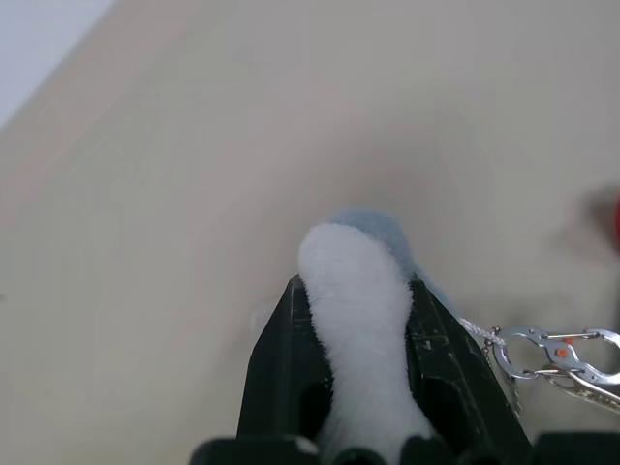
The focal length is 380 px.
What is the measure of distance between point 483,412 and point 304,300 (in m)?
0.04

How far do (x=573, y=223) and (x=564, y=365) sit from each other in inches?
2.00

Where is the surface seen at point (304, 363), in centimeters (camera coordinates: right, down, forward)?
(-0.1, 2.1, 6.3)

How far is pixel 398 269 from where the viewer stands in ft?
0.25

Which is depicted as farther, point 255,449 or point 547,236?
point 547,236

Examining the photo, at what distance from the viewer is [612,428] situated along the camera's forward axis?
0.350 ft

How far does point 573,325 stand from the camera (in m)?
0.12

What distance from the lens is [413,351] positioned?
0.07 metres

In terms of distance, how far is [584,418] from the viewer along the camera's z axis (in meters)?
0.11

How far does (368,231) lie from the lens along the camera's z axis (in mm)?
84

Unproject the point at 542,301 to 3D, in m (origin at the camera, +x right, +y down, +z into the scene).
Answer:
(0.079, 0.022, 0.128)

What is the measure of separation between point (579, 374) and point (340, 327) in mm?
93

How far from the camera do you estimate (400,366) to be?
64mm

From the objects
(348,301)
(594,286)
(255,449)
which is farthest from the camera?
(594,286)

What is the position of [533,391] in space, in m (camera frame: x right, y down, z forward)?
(0.070, 0.049, 0.118)

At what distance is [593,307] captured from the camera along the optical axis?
12.1cm

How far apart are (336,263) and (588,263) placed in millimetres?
103

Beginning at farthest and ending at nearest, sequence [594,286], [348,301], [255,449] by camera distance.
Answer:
[594,286], [348,301], [255,449]

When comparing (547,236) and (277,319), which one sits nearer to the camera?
(277,319)

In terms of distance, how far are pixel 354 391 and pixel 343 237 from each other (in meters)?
0.03

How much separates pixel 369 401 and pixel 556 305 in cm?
9.8

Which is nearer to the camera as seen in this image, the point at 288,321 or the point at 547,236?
the point at 288,321

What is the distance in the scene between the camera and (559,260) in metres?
0.13
